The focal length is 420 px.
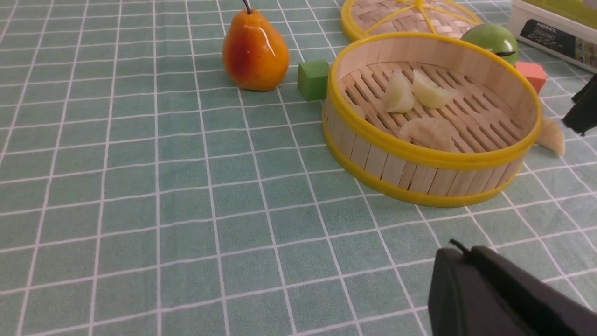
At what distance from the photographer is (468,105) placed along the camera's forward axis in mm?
486

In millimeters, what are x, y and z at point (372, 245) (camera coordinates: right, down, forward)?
(65, 65, 383)

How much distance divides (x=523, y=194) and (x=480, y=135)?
0.08 metres

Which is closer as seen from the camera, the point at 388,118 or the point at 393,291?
the point at 393,291

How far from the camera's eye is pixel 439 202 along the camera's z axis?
16.29 inches

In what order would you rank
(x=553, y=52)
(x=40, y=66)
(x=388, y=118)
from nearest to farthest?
(x=388, y=118), (x=40, y=66), (x=553, y=52)

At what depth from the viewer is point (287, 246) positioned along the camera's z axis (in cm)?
37.4

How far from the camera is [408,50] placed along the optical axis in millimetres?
530

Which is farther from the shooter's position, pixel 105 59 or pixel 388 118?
pixel 105 59

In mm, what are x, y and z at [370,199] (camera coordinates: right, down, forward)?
(68, 26, 420)

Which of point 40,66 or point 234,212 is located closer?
point 234,212

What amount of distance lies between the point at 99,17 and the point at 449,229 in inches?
22.32

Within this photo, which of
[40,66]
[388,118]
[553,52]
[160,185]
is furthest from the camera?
[553,52]

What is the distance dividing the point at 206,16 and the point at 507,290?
654 millimetres

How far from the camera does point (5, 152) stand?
423mm

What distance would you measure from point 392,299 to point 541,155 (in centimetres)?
29.8

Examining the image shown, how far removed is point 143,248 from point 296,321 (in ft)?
0.47

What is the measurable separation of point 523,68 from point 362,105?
0.24 metres

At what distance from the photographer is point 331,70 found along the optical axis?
456 millimetres

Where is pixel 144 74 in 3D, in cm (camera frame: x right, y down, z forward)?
(-19.8, -12.5, 53.5)

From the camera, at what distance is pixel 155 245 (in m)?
0.36

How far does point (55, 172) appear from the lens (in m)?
0.41

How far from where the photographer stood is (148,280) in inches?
13.40
